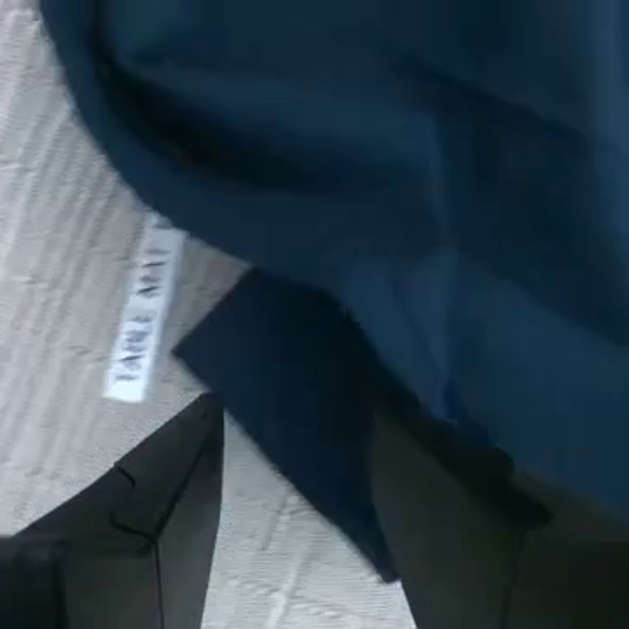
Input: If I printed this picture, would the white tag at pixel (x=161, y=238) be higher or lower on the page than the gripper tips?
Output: higher
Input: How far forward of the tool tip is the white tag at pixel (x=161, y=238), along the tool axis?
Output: 4.1 cm
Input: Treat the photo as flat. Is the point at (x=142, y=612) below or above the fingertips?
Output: below
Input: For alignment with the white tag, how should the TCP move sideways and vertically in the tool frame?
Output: left: 2.9 cm and up: 2.5 cm
